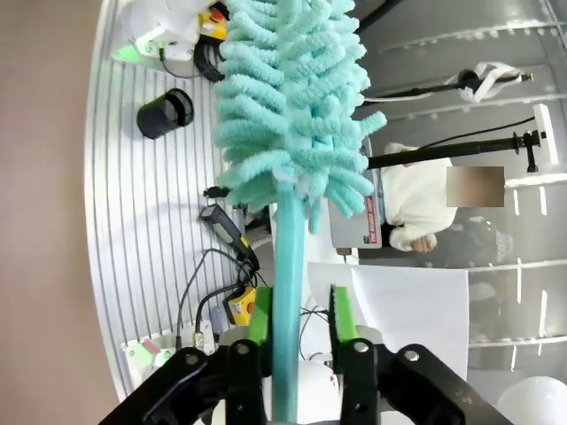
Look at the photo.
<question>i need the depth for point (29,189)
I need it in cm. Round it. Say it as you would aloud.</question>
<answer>thirty-one centimetres</answer>
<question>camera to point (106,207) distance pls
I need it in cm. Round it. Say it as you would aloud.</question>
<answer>fifty-five centimetres</answer>
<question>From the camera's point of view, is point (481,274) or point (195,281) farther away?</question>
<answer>point (481,274)</answer>
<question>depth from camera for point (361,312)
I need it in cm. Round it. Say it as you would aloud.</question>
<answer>seventy-one centimetres</answer>
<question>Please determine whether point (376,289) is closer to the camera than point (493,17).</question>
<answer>yes</answer>
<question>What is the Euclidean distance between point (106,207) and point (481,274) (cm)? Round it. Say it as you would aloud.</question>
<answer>two hundred sixty-five centimetres</answer>
